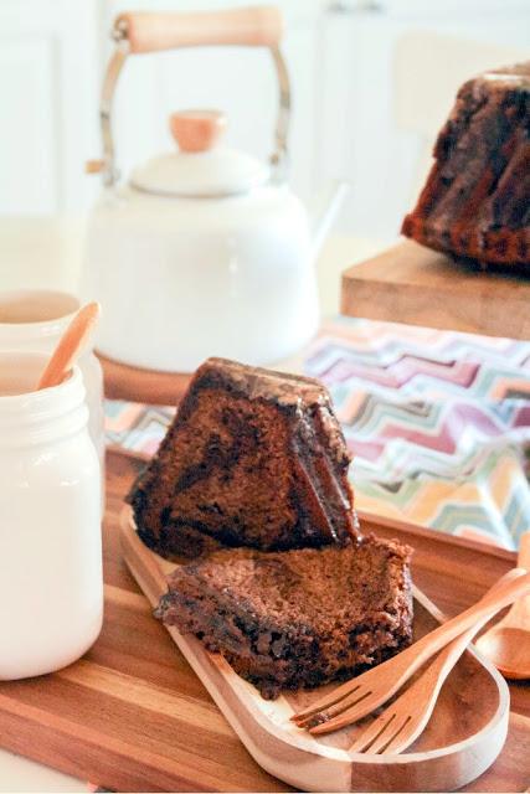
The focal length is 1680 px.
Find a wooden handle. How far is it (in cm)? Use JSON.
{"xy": [200, 29], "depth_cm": 103.6}
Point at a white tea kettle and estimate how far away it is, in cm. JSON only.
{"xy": [201, 225], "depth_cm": 98.5}
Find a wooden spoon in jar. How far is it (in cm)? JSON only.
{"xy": [70, 346], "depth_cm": 74.6}
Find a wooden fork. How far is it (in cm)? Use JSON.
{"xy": [418, 697], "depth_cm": 73.7}
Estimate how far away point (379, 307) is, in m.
0.874
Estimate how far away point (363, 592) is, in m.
0.780
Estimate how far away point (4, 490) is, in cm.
73.8
